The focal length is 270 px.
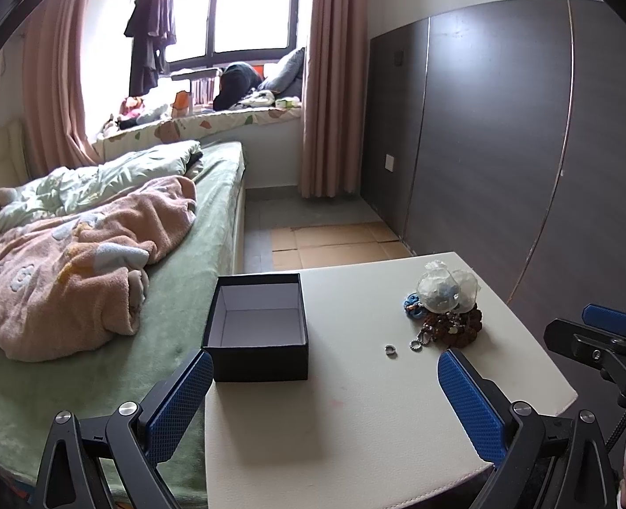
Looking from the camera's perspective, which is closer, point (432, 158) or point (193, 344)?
point (193, 344)

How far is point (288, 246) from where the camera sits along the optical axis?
136.4 cm

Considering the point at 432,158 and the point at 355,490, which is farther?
the point at 432,158

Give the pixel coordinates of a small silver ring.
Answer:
(391, 349)

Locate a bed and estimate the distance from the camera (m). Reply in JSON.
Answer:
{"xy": [101, 247], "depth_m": 0.318}

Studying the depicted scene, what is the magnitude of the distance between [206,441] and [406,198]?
52.89 inches

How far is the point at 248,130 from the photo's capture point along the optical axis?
1607 millimetres

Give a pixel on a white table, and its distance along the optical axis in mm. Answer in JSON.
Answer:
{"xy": [366, 428], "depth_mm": 217}

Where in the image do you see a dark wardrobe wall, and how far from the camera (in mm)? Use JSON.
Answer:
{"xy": [520, 163], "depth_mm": 589}

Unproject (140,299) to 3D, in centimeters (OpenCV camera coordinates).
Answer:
(-25.1, 6.1, 33.1)

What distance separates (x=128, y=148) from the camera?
1443mm

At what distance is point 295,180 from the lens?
1.873 m

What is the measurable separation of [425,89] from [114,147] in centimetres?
192.5

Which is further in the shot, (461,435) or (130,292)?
(130,292)

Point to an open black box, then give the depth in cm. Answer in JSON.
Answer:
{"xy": [258, 326], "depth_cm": 32.9}

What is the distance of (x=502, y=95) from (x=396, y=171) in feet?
2.669

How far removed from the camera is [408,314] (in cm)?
34.8

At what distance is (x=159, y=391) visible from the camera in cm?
7.2

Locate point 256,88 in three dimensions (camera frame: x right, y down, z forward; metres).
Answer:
(-0.467, -1.338, 1.868)

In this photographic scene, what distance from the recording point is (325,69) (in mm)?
1355

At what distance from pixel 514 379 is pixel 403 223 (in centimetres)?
120.2

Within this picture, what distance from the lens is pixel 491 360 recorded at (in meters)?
0.272
